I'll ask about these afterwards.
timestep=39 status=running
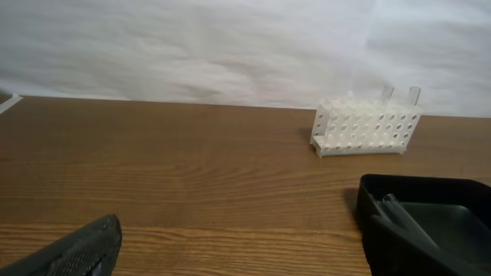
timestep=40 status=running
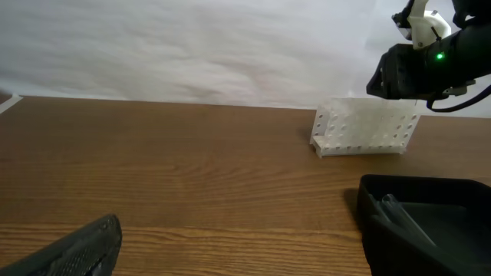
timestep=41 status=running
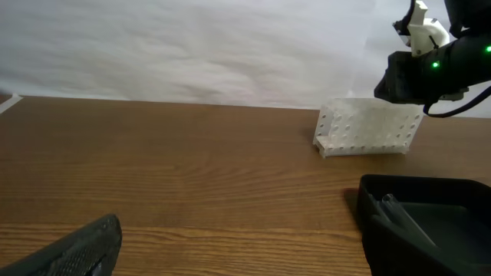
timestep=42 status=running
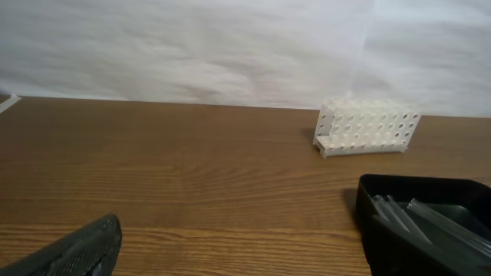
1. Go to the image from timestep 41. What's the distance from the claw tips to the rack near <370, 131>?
16.7 inches.
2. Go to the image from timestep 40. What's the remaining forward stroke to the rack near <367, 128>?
13.4 inches.
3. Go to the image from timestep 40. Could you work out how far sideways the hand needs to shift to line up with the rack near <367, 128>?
8.5 inches to the right.
